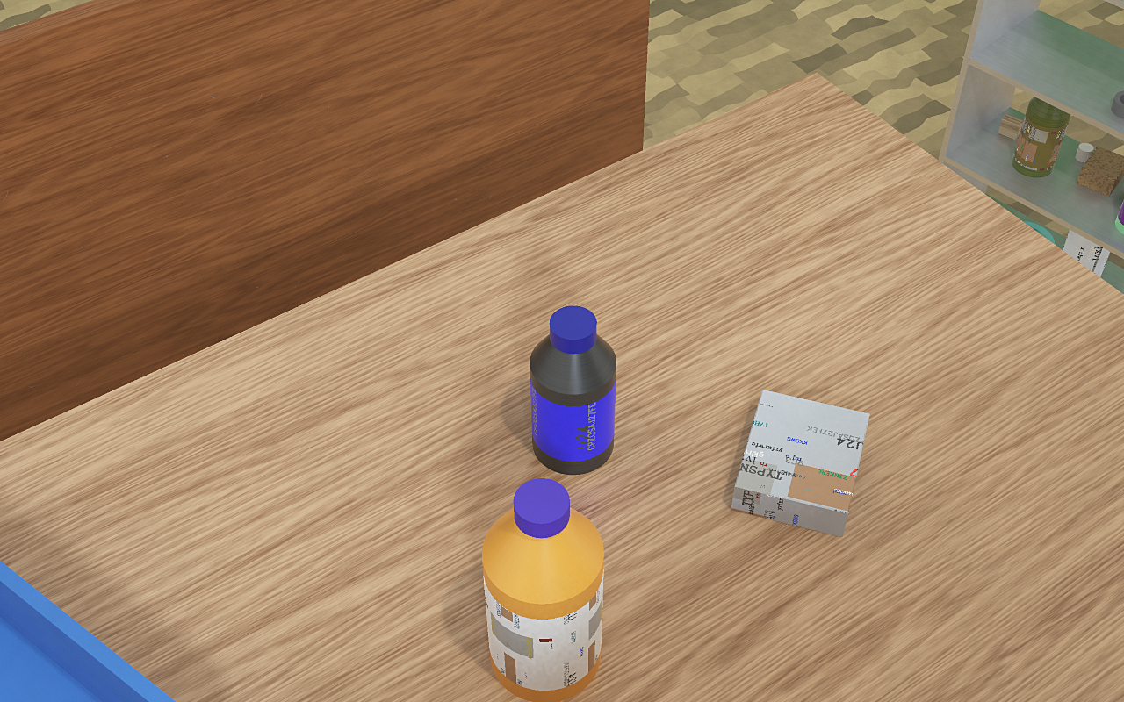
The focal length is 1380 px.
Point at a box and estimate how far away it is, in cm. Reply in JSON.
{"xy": [801, 462], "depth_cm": 91.1}
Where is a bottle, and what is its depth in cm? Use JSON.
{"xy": [572, 394], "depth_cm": 87.8}
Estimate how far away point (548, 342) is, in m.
0.882
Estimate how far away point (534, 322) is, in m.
1.038
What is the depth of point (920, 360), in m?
1.009
